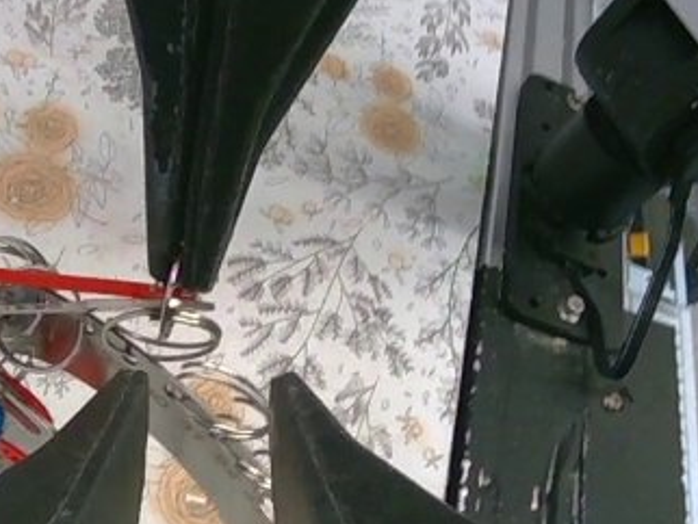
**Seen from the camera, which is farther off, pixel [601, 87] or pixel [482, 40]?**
pixel [482, 40]

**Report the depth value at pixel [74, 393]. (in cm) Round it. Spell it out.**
thirty-five centimetres

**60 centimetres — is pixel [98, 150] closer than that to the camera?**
yes

